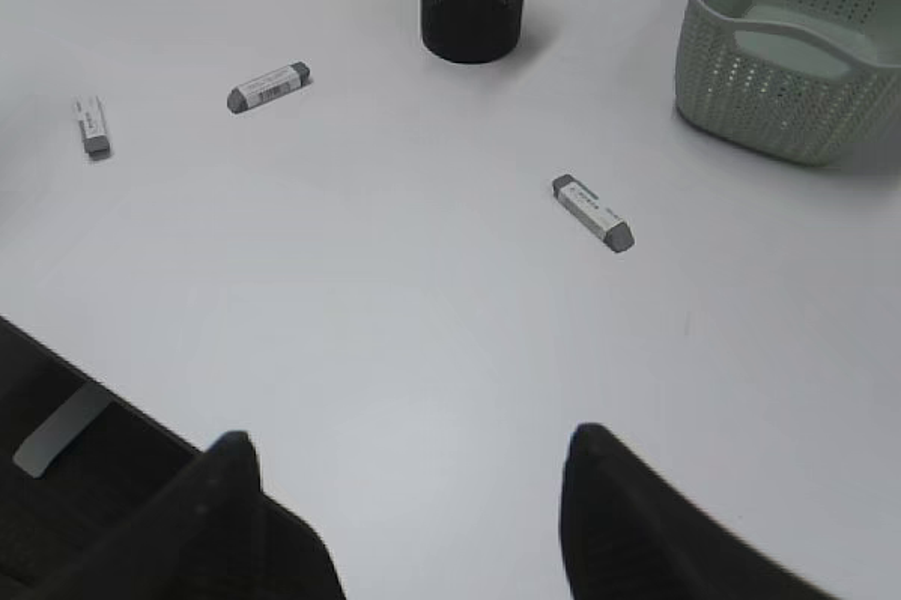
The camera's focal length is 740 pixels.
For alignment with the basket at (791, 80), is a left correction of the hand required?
no

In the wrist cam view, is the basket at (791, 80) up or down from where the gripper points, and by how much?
2.6 cm up in the tool frame.

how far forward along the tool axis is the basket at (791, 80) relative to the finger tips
I'd say 36.0 cm.

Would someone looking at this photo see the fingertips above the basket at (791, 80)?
No.

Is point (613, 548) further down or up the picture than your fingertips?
In the picture, point (613, 548) appears further down.

